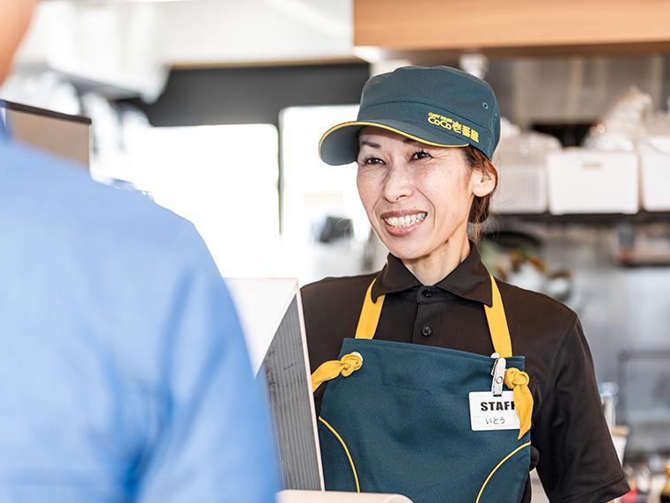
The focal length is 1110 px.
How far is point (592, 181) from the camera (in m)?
3.039
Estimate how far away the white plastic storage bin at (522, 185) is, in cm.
306.4
